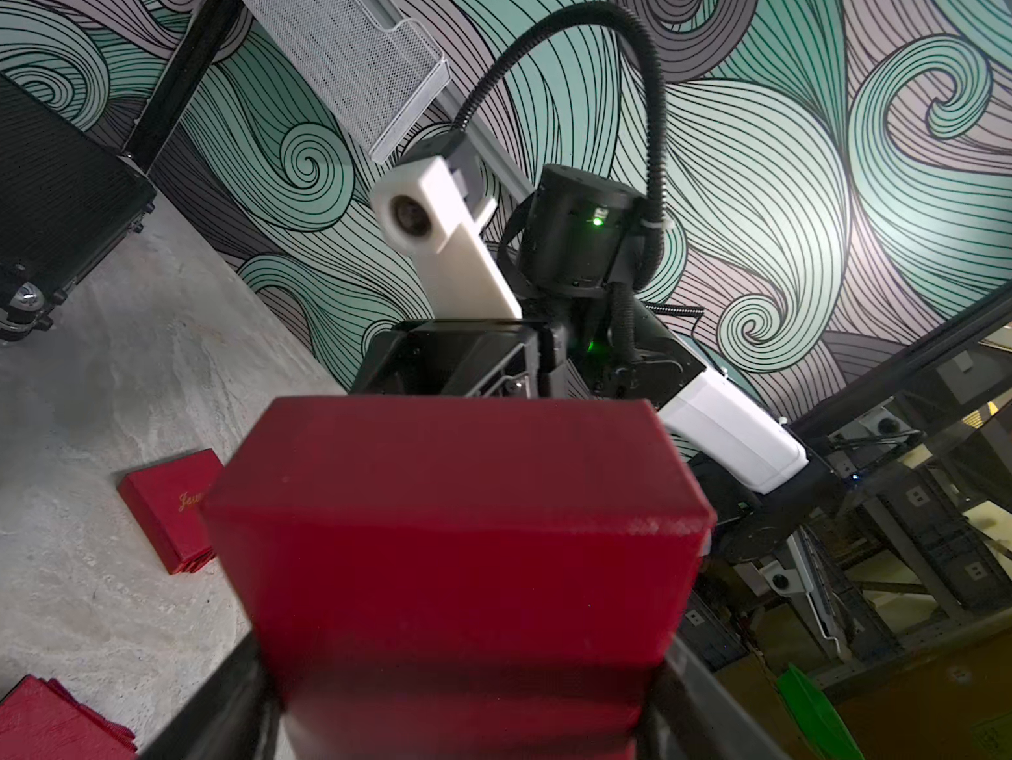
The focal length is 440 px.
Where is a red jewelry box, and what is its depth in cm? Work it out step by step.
Pixel: (162, 492)
Edge pixels: (165, 463), (198, 569)
Apparent size = √((198 − 165)² + (569 − 463)²) = 111 px
True size ≈ 9.2 cm
Depth = focal length × true size ÷ apparent size = 440 × 9.2 ÷ 111 = 36.5 cm
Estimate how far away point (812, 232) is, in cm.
59.9
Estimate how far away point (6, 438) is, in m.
0.332
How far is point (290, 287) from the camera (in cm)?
76.0
